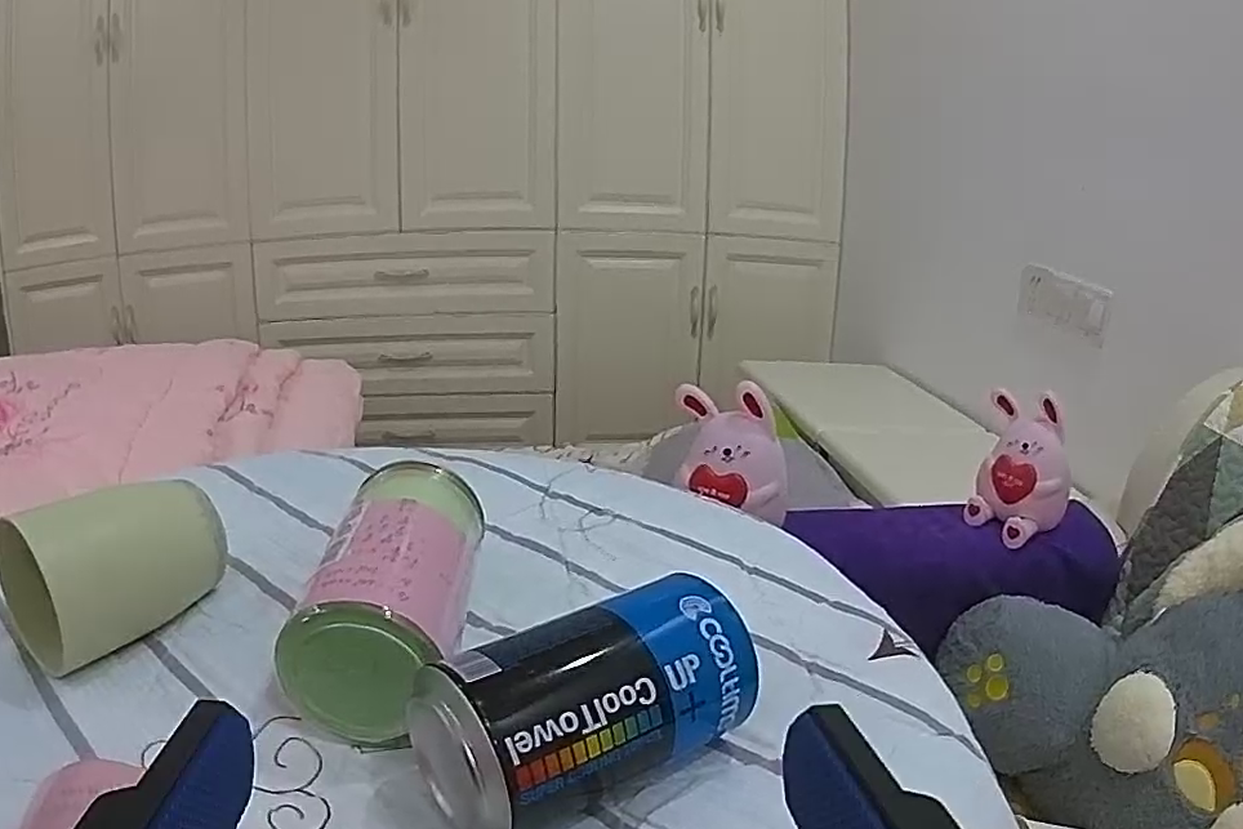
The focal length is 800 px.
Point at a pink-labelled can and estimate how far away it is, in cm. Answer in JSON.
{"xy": [382, 609], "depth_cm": 27.6}
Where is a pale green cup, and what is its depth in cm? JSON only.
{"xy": [102, 567], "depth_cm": 32.1}
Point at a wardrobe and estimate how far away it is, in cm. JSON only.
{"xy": [417, 14], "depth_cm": 172.8}
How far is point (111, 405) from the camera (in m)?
1.23
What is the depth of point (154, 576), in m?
0.34
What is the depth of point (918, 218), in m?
1.59
